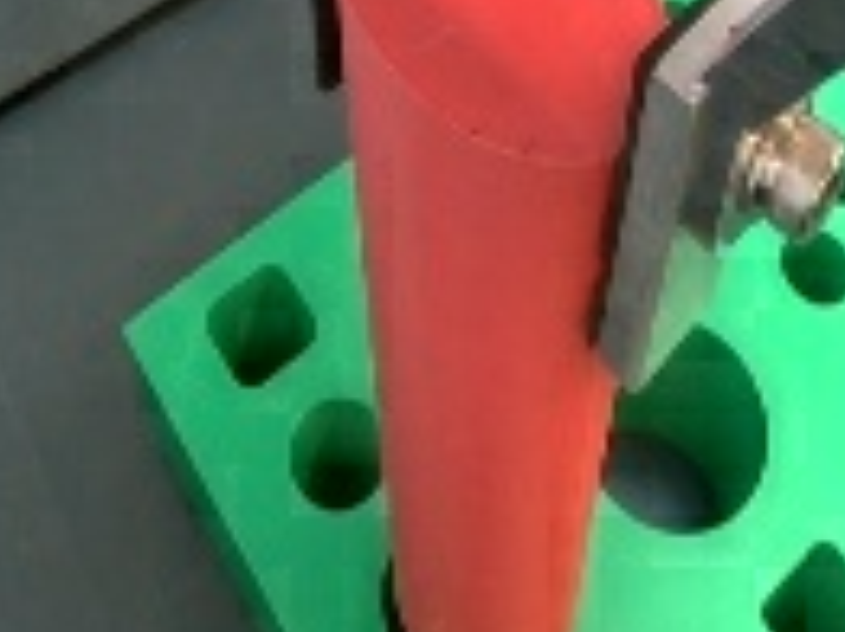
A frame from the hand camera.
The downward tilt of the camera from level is 54 deg.
